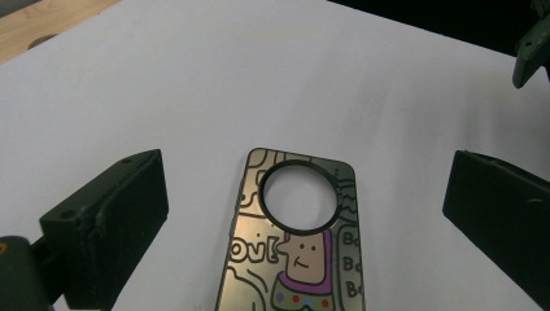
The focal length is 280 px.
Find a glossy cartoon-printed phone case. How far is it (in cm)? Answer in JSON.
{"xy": [292, 268], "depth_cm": 15.8}
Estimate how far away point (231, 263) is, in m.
0.156
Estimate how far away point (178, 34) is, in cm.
30.2
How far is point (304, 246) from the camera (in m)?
0.167
